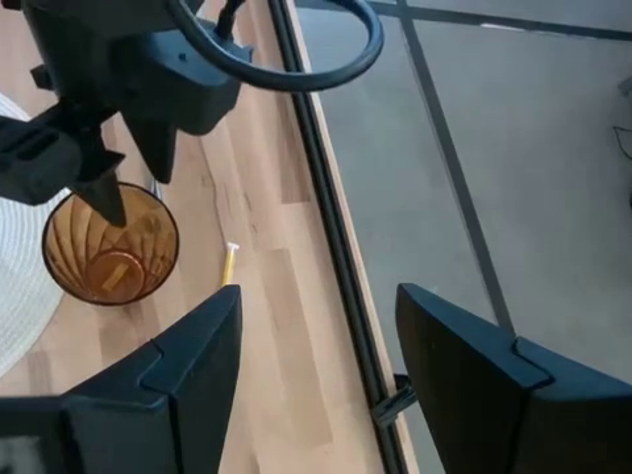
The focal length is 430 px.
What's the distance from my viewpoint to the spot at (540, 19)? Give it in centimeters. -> approx. 244.4 centimeters
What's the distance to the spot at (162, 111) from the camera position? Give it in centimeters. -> approx. 23.1 centimeters
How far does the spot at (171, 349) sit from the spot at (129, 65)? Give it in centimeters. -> approx. 19.7 centimeters
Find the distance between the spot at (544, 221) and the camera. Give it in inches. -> approx. 79.1 inches
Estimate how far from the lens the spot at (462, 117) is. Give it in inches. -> approx. 78.1 inches
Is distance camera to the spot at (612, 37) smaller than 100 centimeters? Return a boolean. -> false
